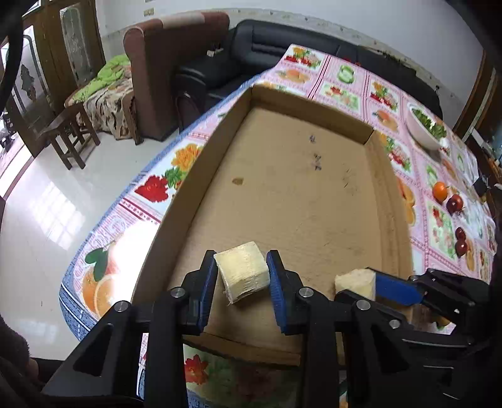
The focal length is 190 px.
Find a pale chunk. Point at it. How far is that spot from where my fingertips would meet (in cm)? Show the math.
Where the fingertips would meet: at (241, 256), depth ≈ 13.1 cm
Pale chunk: at (243, 266), depth ≈ 10.1 cm
Ahead = object depth − fingertip depth = 10.1 − 13.1 = -3.0 cm
Right of the fingertips ≈ 0.1 cm
Down from the fingertips ≈ -0.2 cm
Straight-line distance = √(ahead² + right² + down²) = √((-3.0)² + 0.1² + (-0.2)²) = 3.0 cm
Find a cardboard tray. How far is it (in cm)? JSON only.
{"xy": [335, 218], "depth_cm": 17.4}
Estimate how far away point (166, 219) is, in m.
0.124
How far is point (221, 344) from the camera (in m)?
0.097
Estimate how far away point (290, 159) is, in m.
0.212
